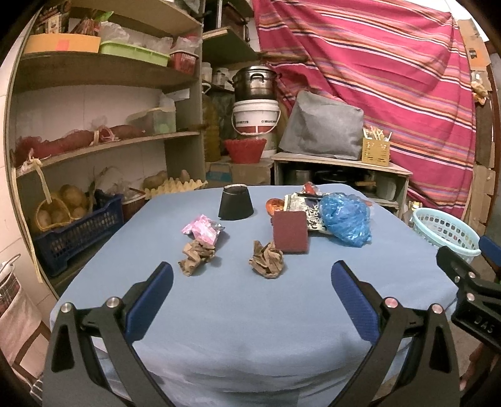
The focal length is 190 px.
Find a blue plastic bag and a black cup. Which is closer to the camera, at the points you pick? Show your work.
Blue plastic bag: pixel (345, 215), depth ~ 31.3 cm
Black cup: pixel (235, 207), depth ~ 43.2 cm
Comparison: 31.3 < 43.2
Closer: blue plastic bag
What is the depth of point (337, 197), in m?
0.34
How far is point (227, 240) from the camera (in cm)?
36.4
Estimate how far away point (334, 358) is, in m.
0.13
